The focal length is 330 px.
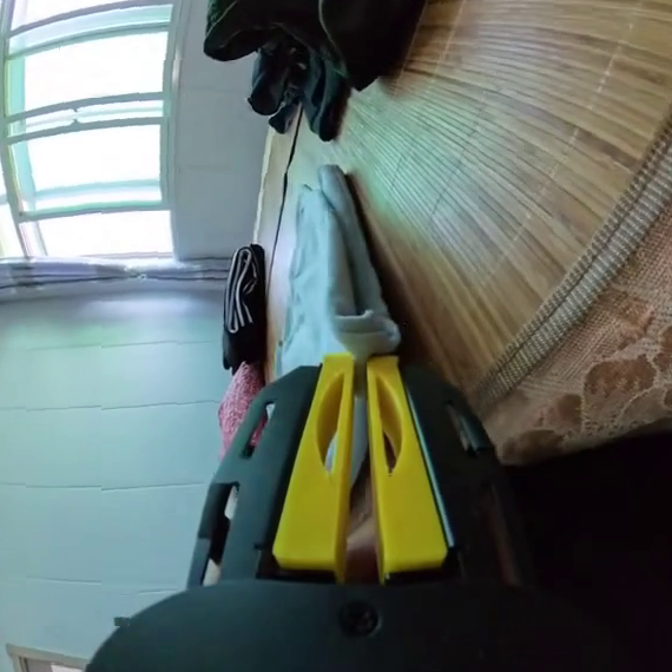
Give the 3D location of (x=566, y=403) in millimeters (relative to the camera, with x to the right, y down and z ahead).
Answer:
(96, 26, 113)

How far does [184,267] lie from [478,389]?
2682 mm

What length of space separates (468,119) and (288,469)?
0.178 metres

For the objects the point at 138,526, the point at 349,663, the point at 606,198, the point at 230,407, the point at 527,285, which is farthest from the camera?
the point at 138,526

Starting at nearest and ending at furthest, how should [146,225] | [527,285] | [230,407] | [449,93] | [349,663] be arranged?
[349,663]
[527,285]
[449,93]
[230,407]
[146,225]

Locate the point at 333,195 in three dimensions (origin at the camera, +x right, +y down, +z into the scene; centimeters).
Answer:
(-0.4, -13.0, 29.1)

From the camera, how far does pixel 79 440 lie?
5.139 ft

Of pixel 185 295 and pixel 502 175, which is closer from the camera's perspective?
pixel 502 175

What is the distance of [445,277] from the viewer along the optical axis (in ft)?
0.543

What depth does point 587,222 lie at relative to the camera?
8.4 cm

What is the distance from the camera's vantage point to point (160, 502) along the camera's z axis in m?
1.482

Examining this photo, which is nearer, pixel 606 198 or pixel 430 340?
pixel 606 198

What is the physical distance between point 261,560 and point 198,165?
2463 millimetres

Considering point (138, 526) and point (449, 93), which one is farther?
point (138, 526)

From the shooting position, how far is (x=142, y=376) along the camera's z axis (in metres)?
1.976

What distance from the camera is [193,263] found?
2.472 meters

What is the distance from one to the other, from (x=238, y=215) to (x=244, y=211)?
54 mm

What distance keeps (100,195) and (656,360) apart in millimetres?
2975

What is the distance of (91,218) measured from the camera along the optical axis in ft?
6.971

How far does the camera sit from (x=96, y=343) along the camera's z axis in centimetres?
204.3

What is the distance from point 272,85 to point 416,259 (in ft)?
2.134

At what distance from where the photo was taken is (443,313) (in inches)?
6.51

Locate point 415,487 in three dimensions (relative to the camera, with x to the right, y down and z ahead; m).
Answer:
(0.018, 0.034, 0.068)
